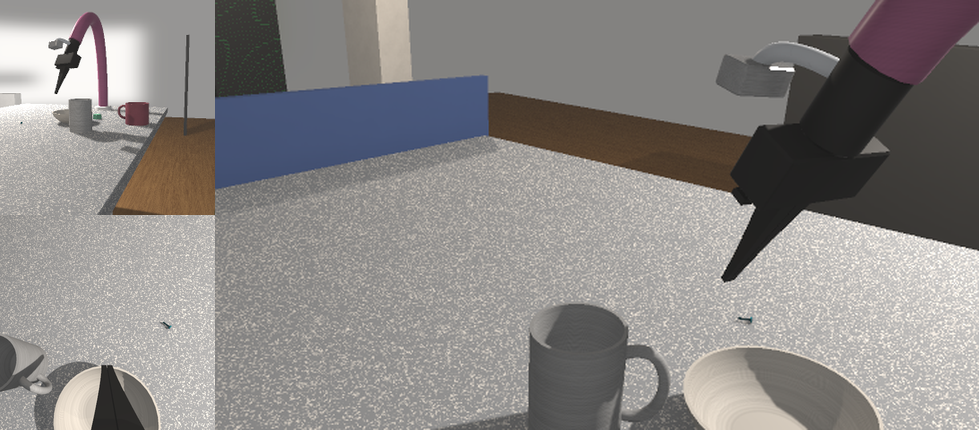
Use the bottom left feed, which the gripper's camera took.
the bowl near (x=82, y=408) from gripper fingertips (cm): 13.7
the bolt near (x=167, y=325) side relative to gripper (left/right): right
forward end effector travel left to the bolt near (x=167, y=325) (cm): 13.2
